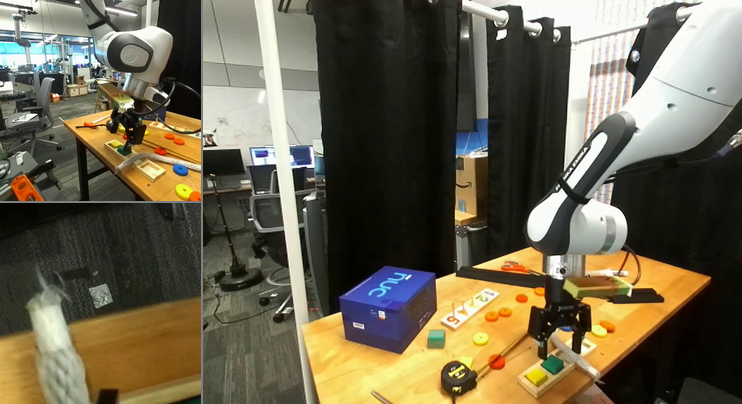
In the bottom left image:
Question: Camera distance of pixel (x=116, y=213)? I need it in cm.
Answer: Its depth is about 109 cm.

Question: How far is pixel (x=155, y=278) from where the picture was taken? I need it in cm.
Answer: It's roughly 112 cm from the lens.

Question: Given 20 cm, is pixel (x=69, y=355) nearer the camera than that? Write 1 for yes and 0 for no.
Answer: 1

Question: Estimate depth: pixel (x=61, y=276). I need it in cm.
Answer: Depth: 108 cm.

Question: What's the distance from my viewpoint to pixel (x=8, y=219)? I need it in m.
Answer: Around 0.98 m.

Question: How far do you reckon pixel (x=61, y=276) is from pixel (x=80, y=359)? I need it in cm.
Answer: Around 90 cm.

